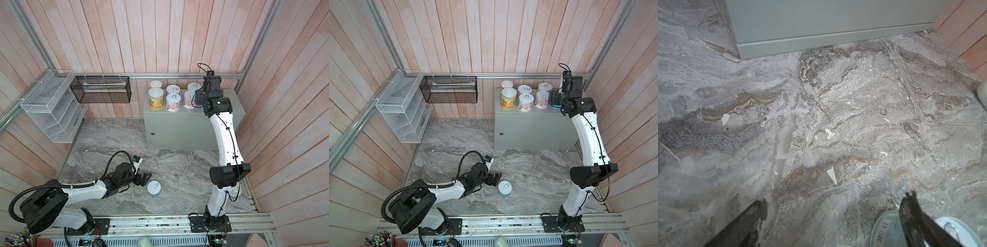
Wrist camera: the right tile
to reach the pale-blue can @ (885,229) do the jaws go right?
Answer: yep
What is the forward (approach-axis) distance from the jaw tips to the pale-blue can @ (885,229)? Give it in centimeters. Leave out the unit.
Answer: 1.9
